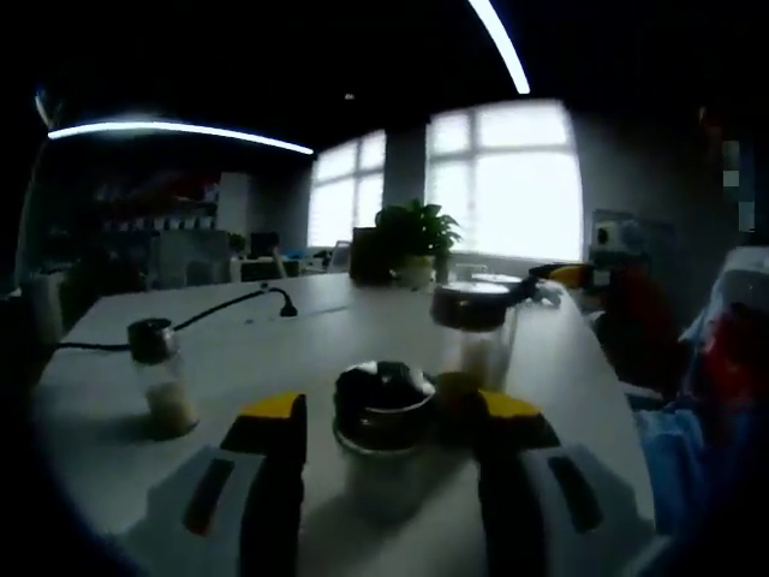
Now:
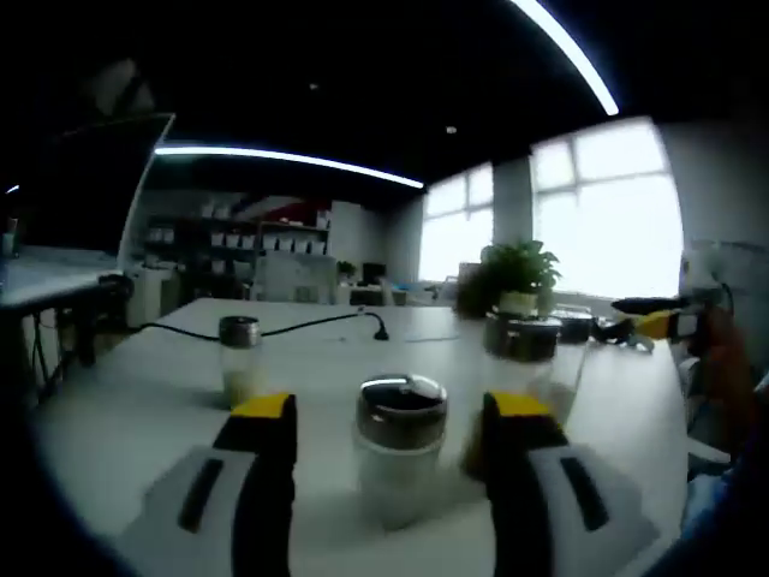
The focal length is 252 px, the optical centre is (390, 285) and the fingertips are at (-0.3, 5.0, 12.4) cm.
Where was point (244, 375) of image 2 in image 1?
[170, 388]
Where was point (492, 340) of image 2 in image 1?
[440, 310]
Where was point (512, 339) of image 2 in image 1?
[462, 308]
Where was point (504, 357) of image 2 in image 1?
[452, 326]
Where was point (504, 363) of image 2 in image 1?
[449, 331]
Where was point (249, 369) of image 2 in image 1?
[175, 384]
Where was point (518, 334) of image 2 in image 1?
[467, 303]
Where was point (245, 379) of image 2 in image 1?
[172, 392]
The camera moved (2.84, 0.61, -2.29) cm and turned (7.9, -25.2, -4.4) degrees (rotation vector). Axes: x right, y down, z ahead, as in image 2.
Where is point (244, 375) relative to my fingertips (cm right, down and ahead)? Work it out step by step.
Match in image 1: (170, 388)
Lens distortion: too large to triangulate
Depth by eye ≈ 19.6 cm
Right of the camera ≈ -13.7 cm
Down from the camera ≈ 8.5 cm
From the fingertips = (right, down, depth) - fingertips = (-13.7, 8.5, 19.6) - (-0.3, 5.0, 12.4) = (-13.4, 3.5, 7.2) cm
Is that point where the fingertips would close? no
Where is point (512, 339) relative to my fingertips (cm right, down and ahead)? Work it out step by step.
Match in image 1: (462, 308)
Lens distortion: too large to triangulate
Depth by eye ≈ 13.7 cm
Right of the camera ≈ 7.4 cm
Down from the camera ≈ 3.3 cm
From the fingertips = (right, down, depth) - fingertips = (7.4, 3.3, 13.7) - (-0.3, 5.0, 12.4) = (7.7, -1.7, 1.3) cm
Is that point where the fingertips would close? no
